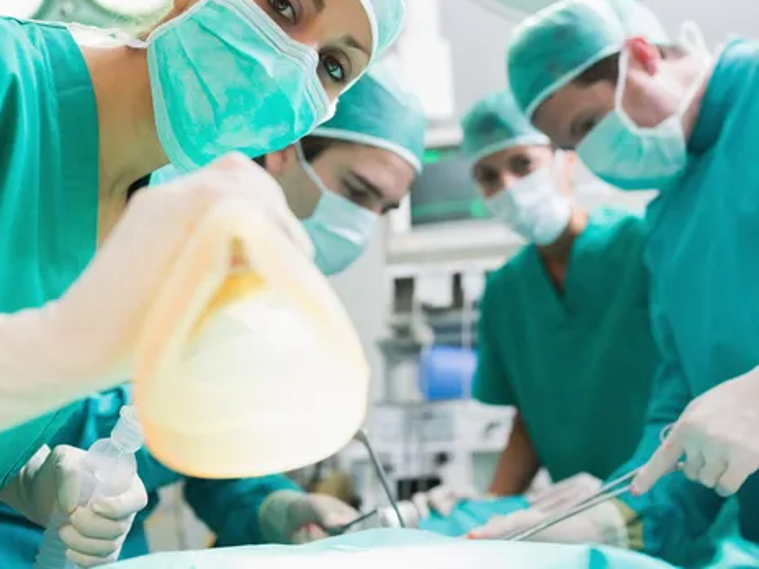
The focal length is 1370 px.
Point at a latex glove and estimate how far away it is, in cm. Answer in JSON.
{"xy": [152, 255], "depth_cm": 93.5}
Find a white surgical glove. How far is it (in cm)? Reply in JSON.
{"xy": [740, 424], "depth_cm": 137.4}
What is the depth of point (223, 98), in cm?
126.1
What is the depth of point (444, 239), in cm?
242.5
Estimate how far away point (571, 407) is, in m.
1.988
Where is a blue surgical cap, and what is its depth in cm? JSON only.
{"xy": [574, 40], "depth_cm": 167.5}
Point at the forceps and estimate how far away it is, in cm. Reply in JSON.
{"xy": [589, 501], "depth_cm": 136.9}
